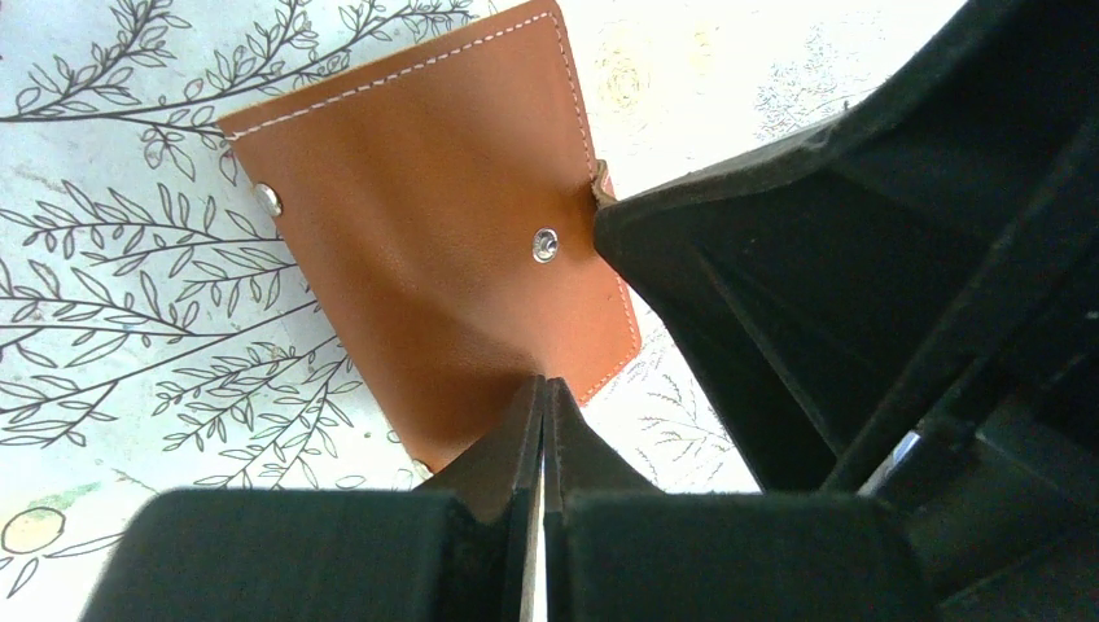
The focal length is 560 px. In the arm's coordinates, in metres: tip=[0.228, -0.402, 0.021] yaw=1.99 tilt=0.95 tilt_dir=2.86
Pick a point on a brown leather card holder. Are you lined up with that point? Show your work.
Brown leather card holder: pixel (421, 158)
Spot straight below the gripper: (544, 387)
Offset right in the picture ≈ -0.035 m
Offset up in the picture ≈ 0.056 m
Picture right, in the arm's axes = (cos(yaw), sin(yaw)) = (cos(1.99), sin(1.99)) = (-0.407, 0.913)
Picture up, in the arm's axes = (-sin(yaw), cos(yaw)) = (-0.913, -0.407)
Move = offset right × picture right + offset up × picture up = -0.035 × (-0.407, 0.913) + 0.056 × (-0.913, -0.407) = (-0.037, -0.055) m
Target = tip + move = (0.228, -0.402) + (-0.037, -0.055) = (0.191, -0.457) m
Length of the move = √((-0.037)² + (-0.055)²) = 0.066 m
Lined up (within 0.02 m)? 0.066 ≥ 0.02, so no
